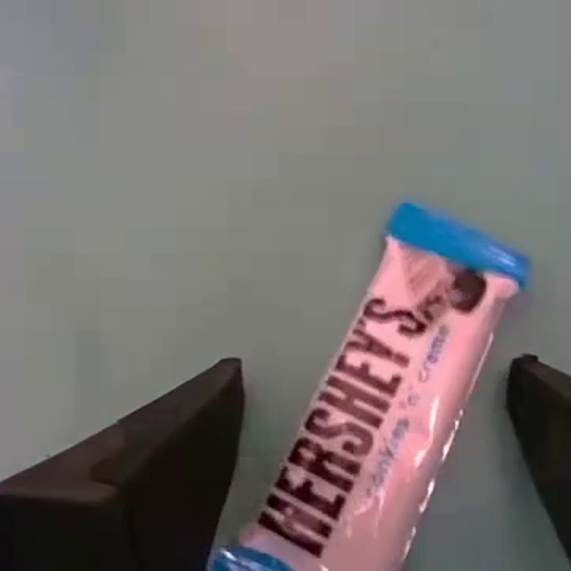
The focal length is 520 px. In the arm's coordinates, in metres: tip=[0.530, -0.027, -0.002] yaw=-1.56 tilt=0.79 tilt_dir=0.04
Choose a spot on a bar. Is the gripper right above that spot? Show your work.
Bar: at (376, 421)
Spot straight below the gripper: (380, 380)
Gap right in the image: about -0.001 m
Gap up in the image: about -0.009 m
Image right, in the arm's axes = (cos(yaw), sin(yaw)) = (cos(-1.56), sin(-1.56)) = (0.011, -1.000)
Image up, in the arm's axes = (-sin(yaw), cos(yaw)) = (1.000, 0.011)
Move = gap right * image right + gap up * image up = -0.001 * (0.011, -1.000) + (-0.009) * (1.000, 0.011) = (-0.009, 0.001) m
New position = tip + move = (0.530, -0.027) + (-0.009, 0.001) = (0.521, -0.026) m
Length of the move = sqrt((-0.009)^2 + 0.001^2) = 0.009 m
Lined up (within 0.02 m)? 0.009 < 0.02, so yes
